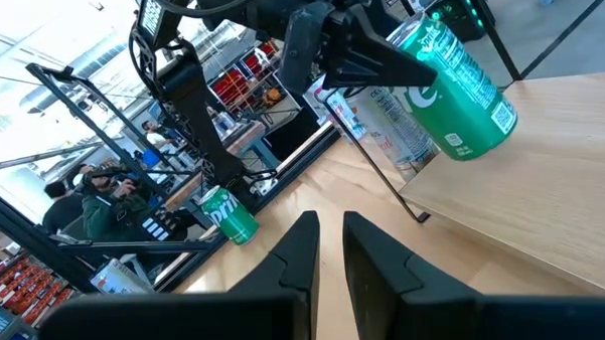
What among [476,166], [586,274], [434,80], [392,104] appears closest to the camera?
[586,274]

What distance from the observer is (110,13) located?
3.893m

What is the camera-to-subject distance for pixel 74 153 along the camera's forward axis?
4192 millimetres

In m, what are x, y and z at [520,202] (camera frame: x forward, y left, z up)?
(0.243, -0.164, -0.024)

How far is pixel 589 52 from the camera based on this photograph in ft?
6.935

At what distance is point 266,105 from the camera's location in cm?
437.9

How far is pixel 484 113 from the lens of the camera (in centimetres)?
25.5

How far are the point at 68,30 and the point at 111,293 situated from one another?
437.0cm

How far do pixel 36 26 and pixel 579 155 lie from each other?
4.927 metres

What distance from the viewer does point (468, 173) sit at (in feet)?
1.015

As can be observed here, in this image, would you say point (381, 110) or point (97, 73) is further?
point (97, 73)

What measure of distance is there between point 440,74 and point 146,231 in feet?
7.171

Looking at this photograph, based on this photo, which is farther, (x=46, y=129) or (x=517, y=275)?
(x=46, y=129)

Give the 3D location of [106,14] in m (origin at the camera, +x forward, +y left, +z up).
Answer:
(3.880, 2.351, 1.863)

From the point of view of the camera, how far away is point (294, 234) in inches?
3.26

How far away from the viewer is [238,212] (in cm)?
65.0

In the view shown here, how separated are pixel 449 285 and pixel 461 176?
0.924 ft

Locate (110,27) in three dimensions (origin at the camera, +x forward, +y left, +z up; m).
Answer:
(3.935, 2.334, 1.730)

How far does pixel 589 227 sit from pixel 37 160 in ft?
16.792

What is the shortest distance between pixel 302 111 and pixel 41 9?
3.145 m

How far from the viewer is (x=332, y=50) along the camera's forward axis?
0.226 metres

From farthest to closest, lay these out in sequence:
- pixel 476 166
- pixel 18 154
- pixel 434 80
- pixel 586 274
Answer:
pixel 18 154 > pixel 476 166 > pixel 434 80 > pixel 586 274
